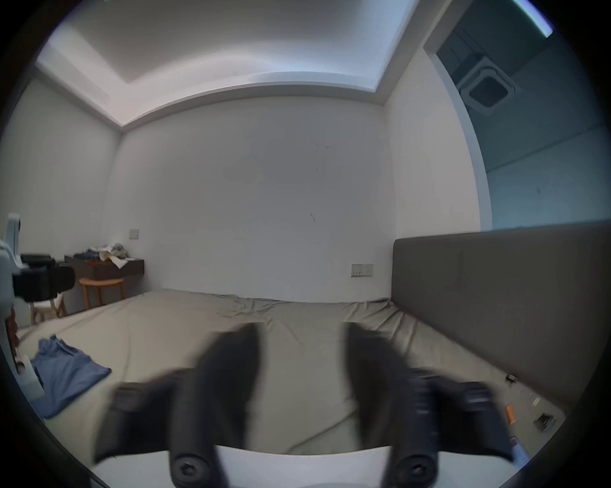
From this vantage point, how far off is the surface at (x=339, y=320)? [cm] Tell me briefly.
From the lens, the surface at (x=339, y=320) is about 101.8 centimetres away.
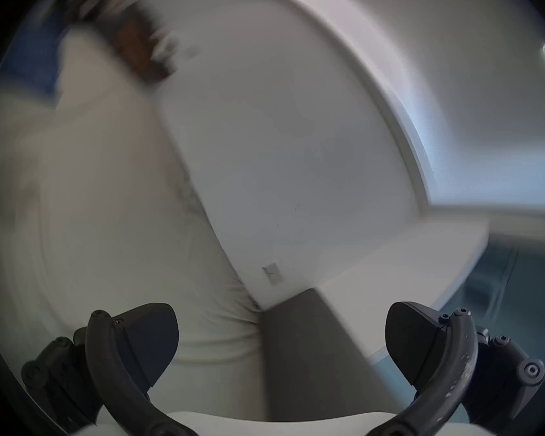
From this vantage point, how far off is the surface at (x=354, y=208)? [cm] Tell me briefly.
From the lens, the surface at (x=354, y=208) is about 143.9 centimetres away.
